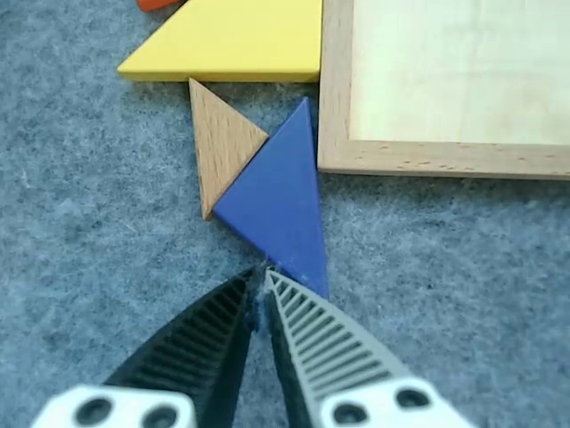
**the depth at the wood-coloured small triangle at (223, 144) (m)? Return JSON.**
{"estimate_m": 0.130}

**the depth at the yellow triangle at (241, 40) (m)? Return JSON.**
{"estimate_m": 0.132}

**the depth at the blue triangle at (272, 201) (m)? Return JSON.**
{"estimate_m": 0.127}

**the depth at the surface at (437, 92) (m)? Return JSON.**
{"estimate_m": 0.130}

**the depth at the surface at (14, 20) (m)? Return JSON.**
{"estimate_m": 0.149}

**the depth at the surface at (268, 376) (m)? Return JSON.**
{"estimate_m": 0.131}

